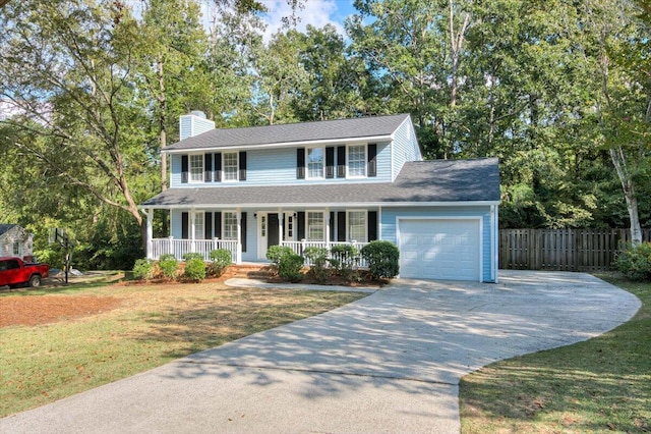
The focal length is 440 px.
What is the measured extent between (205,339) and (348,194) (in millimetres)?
10327

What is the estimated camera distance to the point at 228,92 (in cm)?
3019

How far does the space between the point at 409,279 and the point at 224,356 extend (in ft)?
33.2

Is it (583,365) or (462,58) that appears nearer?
(583,365)

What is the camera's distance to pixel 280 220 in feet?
58.1

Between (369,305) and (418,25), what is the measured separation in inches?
918

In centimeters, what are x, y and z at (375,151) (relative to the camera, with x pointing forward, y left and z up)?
(1772, -201, 262)

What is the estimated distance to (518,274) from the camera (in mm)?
17203

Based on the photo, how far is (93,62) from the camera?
17562 mm

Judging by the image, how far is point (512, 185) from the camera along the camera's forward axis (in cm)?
2286

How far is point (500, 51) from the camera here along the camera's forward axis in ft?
76.3

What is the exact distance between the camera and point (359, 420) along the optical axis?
407 cm

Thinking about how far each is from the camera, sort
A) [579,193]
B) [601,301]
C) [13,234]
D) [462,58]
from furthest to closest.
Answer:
[13,234]
[462,58]
[579,193]
[601,301]

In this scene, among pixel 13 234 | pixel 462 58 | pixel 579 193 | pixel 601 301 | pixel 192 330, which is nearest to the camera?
pixel 192 330

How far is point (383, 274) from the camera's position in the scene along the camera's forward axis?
14523 mm

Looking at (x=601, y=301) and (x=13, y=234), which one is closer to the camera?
(x=601, y=301)

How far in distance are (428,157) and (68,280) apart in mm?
20763

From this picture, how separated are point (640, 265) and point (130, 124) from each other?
26.6m

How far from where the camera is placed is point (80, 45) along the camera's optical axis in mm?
16547

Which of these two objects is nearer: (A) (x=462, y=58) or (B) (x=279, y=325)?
(B) (x=279, y=325)

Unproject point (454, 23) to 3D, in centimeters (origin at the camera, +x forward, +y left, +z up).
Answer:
(2827, -819, 1227)

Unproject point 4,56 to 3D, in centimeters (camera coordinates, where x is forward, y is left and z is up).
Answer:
(1636, 1182, 590)

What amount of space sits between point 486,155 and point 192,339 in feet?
66.7
